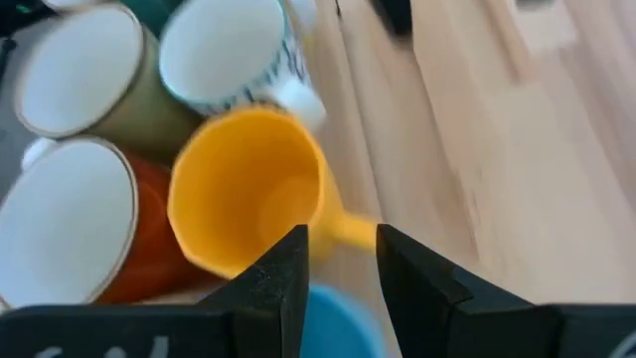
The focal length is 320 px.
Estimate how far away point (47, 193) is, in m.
0.16
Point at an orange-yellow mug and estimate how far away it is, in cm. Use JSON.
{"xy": [252, 185], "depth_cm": 21.5}
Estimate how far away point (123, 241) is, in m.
0.15
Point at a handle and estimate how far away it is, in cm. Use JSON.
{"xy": [294, 95], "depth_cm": 17.0}
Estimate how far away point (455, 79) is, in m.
0.30
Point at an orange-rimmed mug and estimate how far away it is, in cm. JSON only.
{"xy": [91, 252], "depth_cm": 14.6}
